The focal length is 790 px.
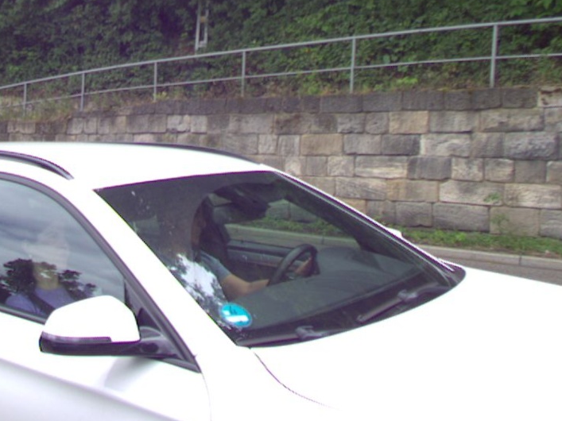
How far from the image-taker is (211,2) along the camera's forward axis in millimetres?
15103

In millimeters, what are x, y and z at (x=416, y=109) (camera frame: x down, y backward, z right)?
(-1345, -11166, 1756)

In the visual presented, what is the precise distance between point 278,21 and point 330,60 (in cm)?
139

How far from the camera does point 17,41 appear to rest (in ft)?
61.4

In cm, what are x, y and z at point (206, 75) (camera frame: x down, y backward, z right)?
(-253, -1520, -142)

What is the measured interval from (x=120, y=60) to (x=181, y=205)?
44.7 ft

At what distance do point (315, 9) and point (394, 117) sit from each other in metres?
3.45

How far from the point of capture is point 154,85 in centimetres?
1613

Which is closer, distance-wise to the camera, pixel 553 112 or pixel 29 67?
pixel 553 112

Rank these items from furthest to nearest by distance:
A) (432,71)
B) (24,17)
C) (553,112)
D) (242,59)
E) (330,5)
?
(24,17)
(242,59)
(330,5)
(432,71)
(553,112)

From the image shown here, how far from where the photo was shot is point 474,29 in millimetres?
12357

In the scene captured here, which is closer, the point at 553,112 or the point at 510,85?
the point at 553,112

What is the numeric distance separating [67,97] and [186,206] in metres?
14.6

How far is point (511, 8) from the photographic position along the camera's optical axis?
12.2 m

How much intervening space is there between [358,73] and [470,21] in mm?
1778

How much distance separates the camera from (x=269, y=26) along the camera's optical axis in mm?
14318

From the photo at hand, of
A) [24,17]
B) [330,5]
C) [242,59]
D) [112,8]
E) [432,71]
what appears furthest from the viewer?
[24,17]

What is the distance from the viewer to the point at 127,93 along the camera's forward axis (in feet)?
53.7

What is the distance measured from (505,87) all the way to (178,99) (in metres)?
5.48

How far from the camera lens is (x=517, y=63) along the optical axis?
40.0ft

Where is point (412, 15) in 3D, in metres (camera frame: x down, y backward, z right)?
(-3.02, -13.07, 2.04)

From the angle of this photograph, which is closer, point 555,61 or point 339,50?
point 555,61

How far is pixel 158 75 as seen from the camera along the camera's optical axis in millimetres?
15959
